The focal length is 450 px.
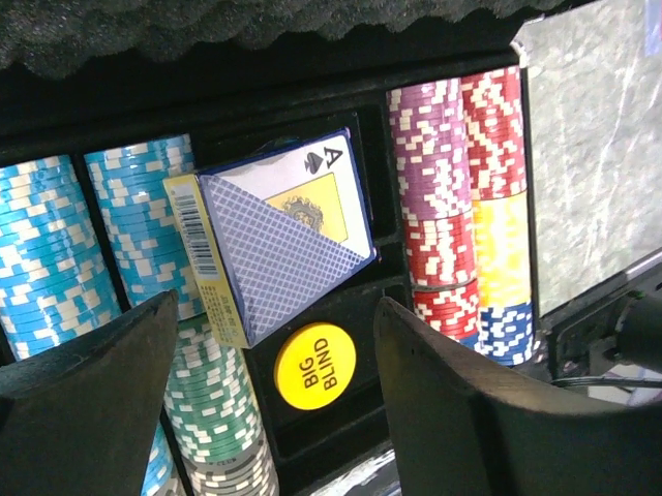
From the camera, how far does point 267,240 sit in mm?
166

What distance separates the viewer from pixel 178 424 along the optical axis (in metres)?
0.183

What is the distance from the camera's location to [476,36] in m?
0.233

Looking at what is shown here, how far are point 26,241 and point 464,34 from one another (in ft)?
0.705

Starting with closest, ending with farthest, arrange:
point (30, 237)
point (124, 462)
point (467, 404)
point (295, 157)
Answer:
1. point (467, 404)
2. point (124, 462)
3. point (30, 237)
4. point (295, 157)

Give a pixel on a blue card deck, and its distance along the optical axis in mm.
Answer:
[280,243], 171 mm

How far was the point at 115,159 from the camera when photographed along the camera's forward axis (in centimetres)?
14.8

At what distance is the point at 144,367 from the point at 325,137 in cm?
12.3

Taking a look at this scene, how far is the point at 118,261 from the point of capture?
0.163 m

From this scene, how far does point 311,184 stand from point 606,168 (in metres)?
0.314

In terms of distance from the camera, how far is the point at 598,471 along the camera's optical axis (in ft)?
0.154

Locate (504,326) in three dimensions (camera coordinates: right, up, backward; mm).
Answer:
(105, -48, -280)

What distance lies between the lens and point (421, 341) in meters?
0.102

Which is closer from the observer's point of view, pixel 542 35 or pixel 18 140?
pixel 18 140

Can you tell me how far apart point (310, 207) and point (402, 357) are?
0.299ft

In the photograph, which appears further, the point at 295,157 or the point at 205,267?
the point at 295,157

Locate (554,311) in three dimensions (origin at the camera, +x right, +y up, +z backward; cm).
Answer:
(18.5, -5.3, -38.5)

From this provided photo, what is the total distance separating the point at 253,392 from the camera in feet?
0.659
